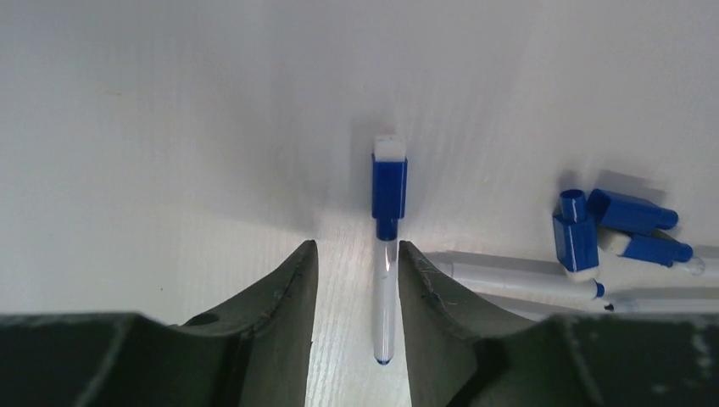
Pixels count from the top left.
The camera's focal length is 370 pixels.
1. Would the gripper have to move left or right to meet the white pen at (390,147)?
right
2. Along the tool's pointing axis, how far past the tip is the white pen at (390,147)? [inches]
0.8 in
